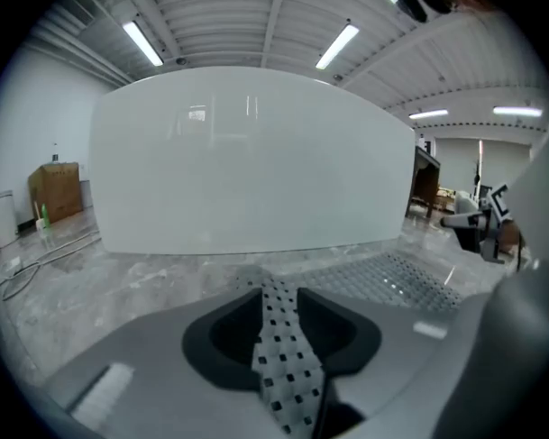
Query: please estimate depth for the point at (310,235)
A rough figure will do. Reply in plain English.
Result: In camera coordinates, the point at (310,235) has a depth of 45 centimetres.
Query: please estimate depth for the point at (167,248)
A rough figure will do. Reply in plain English.
Result: In camera coordinates, the point at (167,248) has a depth of 37 centimetres.
Query: please estimate depth for the point at (230,222)
A rough figure will do. Reply in plain English.
Result: In camera coordinates, the point at (230,222) has a depth of 39 centimetres.
